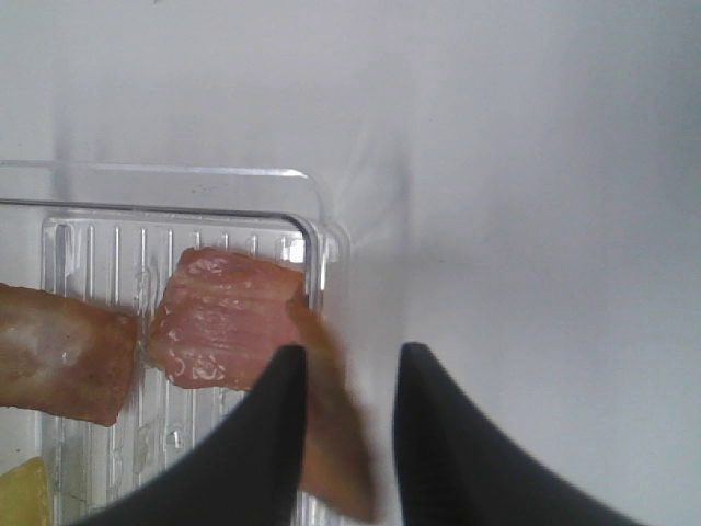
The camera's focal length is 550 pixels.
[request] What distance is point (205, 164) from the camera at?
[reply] 0.195m
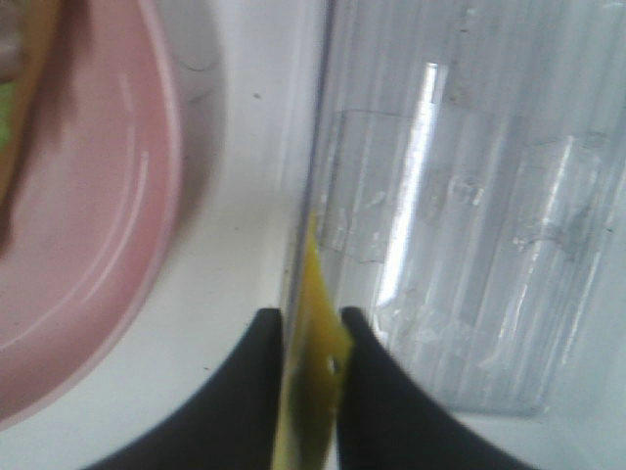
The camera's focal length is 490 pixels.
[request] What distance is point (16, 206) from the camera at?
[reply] 0.154m
